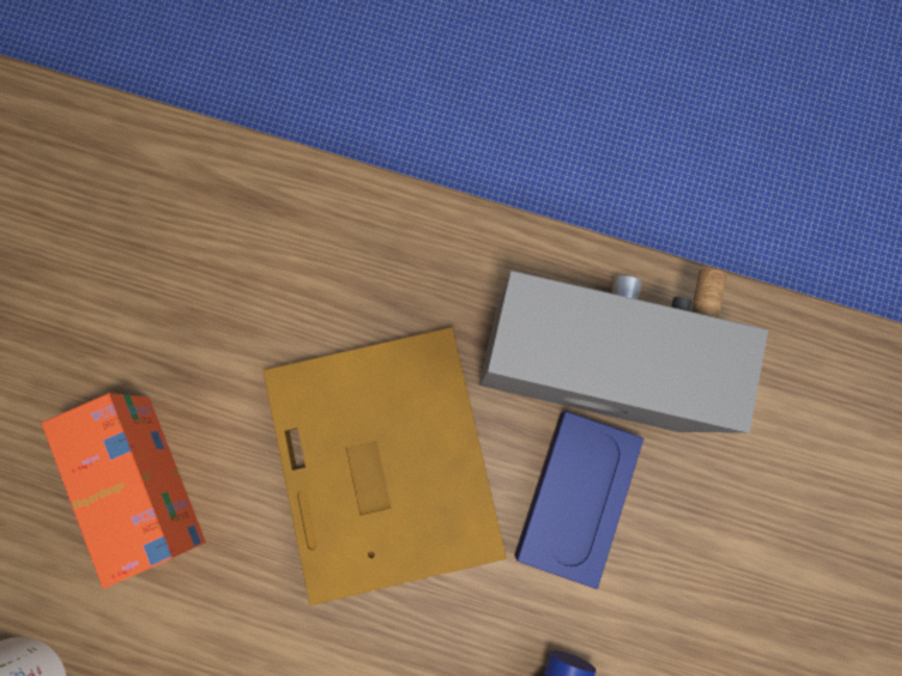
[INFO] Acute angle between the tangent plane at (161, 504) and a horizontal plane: 90 deg
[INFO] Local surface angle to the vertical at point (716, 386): 90 deg
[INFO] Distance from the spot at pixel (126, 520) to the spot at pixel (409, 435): 18 centimetres
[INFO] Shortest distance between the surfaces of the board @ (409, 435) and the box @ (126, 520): 6 centimetres
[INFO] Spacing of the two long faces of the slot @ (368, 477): 2 centimetres
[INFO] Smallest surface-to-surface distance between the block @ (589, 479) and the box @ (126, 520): 21 centimetres
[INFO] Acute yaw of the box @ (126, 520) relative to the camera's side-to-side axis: 66 deg
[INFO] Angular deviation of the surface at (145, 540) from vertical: 90 deg
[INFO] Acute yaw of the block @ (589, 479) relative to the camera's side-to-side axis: 71 deg
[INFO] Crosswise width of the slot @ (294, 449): 1 centimetre
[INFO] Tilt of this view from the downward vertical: 7 deg
